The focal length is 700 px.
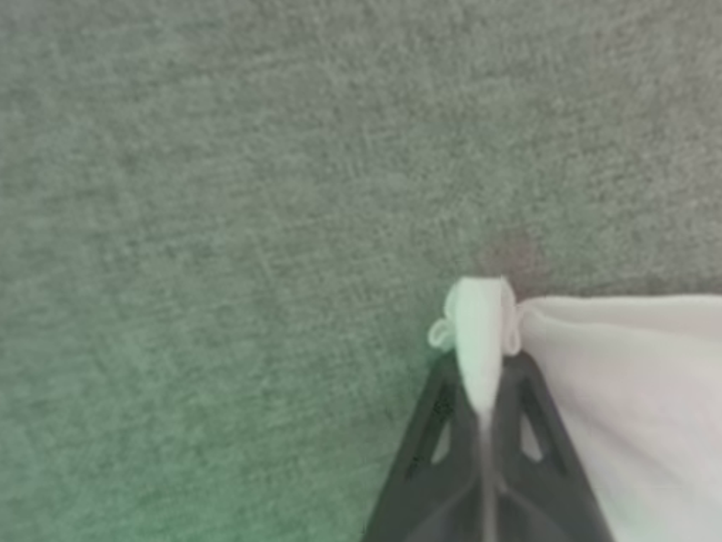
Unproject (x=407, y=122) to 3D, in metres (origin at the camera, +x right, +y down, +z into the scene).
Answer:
(0.006, -0.019, 0.091)

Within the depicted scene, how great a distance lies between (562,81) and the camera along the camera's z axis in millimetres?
87

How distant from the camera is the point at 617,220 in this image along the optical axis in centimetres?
8.8

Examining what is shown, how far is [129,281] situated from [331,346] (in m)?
0.028

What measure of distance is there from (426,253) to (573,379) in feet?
0.085

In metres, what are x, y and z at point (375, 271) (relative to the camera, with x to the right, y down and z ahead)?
(0.002, 0.000, 0.094)

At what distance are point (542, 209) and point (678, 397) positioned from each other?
0.031 metres

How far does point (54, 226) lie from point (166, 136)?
0.75 inches

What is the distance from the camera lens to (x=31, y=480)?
10.6cm

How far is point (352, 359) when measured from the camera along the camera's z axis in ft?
0.315

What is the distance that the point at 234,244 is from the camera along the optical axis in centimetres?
9.6

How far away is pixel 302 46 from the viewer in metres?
0.091

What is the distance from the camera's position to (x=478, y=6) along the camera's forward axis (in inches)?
3.44

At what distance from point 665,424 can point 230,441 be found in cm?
5.9

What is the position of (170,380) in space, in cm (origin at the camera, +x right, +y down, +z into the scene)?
(-2.5, 1.5, 10.0)

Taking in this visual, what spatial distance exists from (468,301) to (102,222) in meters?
0.049

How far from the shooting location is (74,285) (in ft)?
0.329

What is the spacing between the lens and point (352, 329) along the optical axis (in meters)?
0.095
